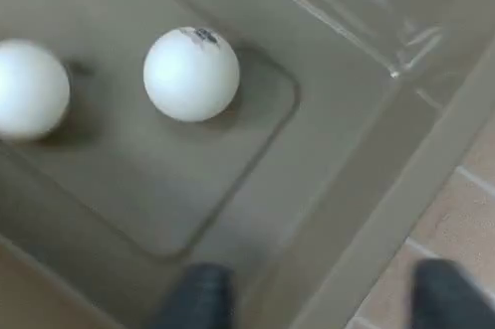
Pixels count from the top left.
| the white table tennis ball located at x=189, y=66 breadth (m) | 0.039 |
